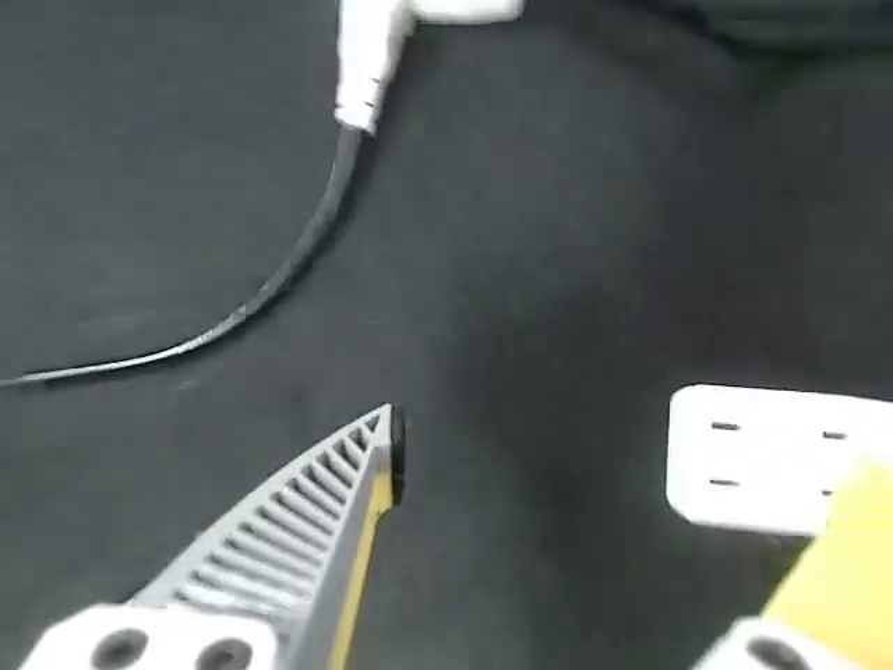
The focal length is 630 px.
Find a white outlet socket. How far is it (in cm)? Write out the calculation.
Location: (758, 457)
Edge pixels: (773, 532), (783, 391)
Size in pixels = sqrt((783 - 773)^2 + (532 - 391)^2) = 141 px
Physical size ≈ 2.9 cm
Depth = focal length * physical size / size in pixels = 630 * 2.9 / 141 = 13.0 cm
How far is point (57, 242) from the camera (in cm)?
18.6
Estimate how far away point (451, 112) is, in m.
0.18
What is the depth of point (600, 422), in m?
0.16
